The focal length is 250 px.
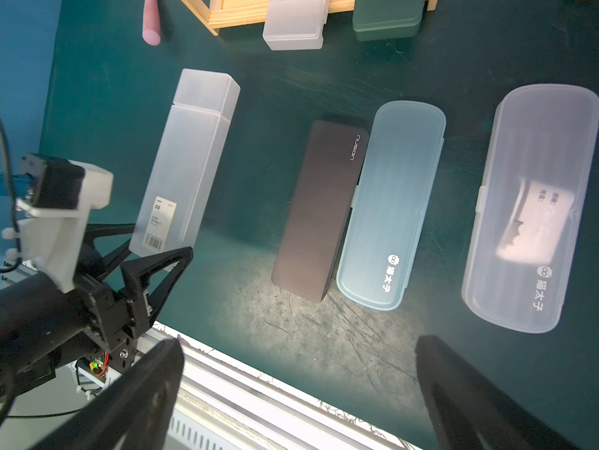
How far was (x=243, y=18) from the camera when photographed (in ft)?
1.111

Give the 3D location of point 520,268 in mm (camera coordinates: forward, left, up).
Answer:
(248, -211, -38)

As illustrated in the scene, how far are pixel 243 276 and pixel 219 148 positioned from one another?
166 millimetres

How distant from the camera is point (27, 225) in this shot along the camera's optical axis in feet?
0.572

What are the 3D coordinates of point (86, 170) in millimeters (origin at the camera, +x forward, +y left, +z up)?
(182, 159, 38)

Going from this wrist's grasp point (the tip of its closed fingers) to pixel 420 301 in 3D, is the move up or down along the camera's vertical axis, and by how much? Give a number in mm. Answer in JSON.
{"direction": "down", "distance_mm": 31}

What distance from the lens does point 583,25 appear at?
0.244 m

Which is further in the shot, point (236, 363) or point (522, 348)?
point (236, 363)

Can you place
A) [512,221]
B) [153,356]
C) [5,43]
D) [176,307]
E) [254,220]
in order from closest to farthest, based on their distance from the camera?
1. [153,356]
2. [512,221]
3. [254,220]
4. [176,307]
5. [5,43]

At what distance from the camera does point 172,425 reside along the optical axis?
38.3cm

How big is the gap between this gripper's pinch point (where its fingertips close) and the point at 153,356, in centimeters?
4.8

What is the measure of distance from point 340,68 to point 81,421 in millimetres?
360

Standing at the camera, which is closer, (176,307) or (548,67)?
(548,67)

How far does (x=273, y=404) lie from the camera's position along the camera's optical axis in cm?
33.7

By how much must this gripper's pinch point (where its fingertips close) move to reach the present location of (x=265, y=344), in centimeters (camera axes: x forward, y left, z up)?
(24.4, 4.4, -10.1)

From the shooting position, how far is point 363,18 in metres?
0.262

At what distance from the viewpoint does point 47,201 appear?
0.557 ft

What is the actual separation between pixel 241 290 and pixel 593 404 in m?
0.372

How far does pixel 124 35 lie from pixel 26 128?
0.940ft

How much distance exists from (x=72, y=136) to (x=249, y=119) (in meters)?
0.391

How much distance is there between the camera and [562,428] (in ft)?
0.815

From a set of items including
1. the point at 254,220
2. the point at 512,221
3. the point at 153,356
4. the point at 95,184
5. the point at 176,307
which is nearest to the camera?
the point at 153,356

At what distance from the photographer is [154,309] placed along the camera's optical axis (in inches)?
9.32

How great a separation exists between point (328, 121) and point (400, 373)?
0.950 feet

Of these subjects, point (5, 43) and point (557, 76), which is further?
point (5, 43)

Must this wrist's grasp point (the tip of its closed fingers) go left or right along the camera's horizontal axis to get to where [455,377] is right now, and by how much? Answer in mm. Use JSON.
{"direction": "right", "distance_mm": 51}

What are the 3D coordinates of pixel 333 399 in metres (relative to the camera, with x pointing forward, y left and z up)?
(0.313, -0.041, -0.194)
